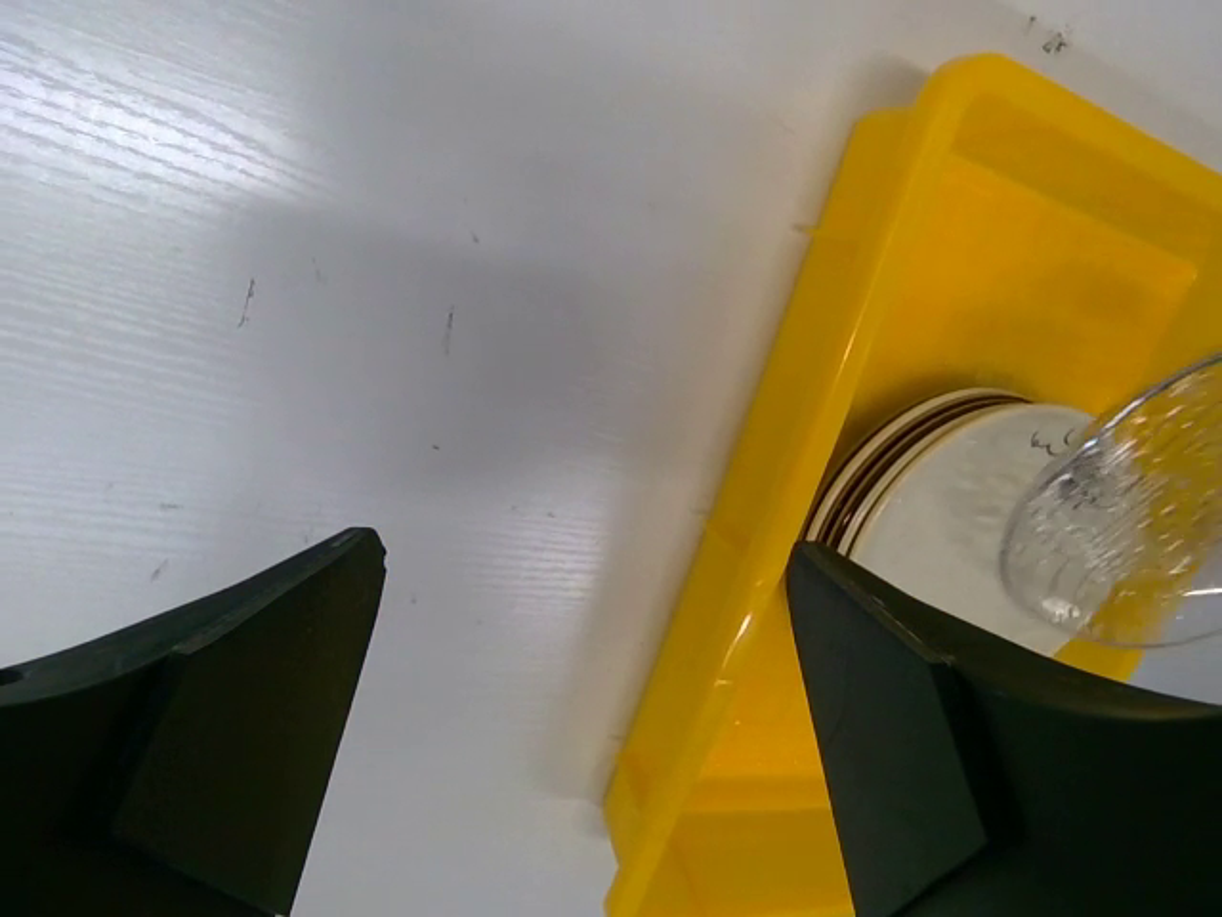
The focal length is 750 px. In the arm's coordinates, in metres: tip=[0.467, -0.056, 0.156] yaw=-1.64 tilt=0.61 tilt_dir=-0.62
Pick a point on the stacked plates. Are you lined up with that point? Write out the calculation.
Stacked plates: pixel (936, 488)
Going straight down, the gripper lands at: (465, 381)
Gap right in the picture ≈ 0.189 m
Gap up in the picture ≈ -0.053 m
Picture right, in the arm's axes = (cos(yaw), sin(yaw)) = (cos(-1.64), sin(-1.64)) = (-0.069, -0.998)
Picture up, in the arm's axes = (-sin(yaw), cos(yaw)) = (0.998, -0.069)
Move = gap right × picture right + gap up × picture up = 0.189 × (-0.069, -0.998) + (-0.053) × (0.998, -0.069) = (-0.066, -0.185) m
New position = tip + move = (0.467, -0.056) + (-0.066, -0.185) = (0.401, -0.241) m
Distance to move = √((-0.066)² + (-0.185)²) = 0.196 m
Lined up (within 0.02 m)? 0.196 ≥ 0.02, so no
